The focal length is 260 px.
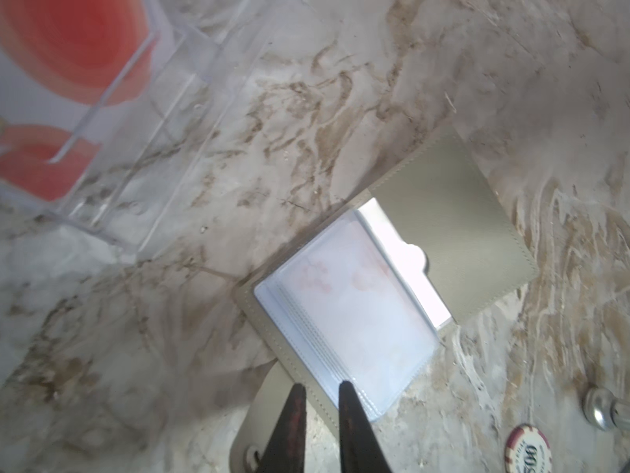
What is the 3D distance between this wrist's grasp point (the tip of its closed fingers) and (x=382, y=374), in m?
0.07

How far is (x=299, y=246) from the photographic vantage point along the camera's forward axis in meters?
0.16

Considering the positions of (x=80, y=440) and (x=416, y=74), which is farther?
(x=416, y=74)

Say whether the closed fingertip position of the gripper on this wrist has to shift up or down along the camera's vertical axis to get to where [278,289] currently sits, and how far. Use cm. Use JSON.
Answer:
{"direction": "up", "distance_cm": 2.7}

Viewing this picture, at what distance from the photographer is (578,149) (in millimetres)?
250

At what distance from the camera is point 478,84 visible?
0.740 feet

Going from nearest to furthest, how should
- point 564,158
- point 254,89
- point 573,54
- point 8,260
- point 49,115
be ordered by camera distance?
point 49,115 → point 8,260 → point 254,89 → point 564,158 → point 573,54

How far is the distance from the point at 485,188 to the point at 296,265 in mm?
121

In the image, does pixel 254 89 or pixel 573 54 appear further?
pixel 573 54

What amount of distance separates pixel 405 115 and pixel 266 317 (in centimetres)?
16.5

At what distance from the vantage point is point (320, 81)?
18.2 centimetres

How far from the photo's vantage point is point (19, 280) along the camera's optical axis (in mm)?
120

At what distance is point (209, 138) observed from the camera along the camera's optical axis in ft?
0.51

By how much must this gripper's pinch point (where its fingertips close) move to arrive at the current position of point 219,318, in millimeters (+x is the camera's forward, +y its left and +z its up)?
(46, 52, 13)

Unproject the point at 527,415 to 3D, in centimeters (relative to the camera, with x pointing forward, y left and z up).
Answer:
(18.4, -15.4, -12.1)

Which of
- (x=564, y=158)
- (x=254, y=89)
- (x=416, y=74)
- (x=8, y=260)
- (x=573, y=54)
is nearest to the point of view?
(x=8, y=260)

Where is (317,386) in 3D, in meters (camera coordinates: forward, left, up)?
(0.141, -0.002, -0.076)

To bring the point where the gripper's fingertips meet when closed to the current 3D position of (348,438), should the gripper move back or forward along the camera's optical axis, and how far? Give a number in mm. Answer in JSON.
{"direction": "back", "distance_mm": 26}

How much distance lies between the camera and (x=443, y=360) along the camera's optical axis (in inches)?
6.80

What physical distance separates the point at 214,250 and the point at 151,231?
31 mm

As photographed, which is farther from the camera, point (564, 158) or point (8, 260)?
point (564, 158)

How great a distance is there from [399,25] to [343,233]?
0.558ft

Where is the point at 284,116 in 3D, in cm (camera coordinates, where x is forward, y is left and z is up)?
(17.0, 1.9, 7.0)

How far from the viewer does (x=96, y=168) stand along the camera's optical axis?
0.445ft

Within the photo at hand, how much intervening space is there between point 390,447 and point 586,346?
194 mm

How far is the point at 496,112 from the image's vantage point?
22.6 centimetres

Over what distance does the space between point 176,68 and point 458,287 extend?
0.21 m
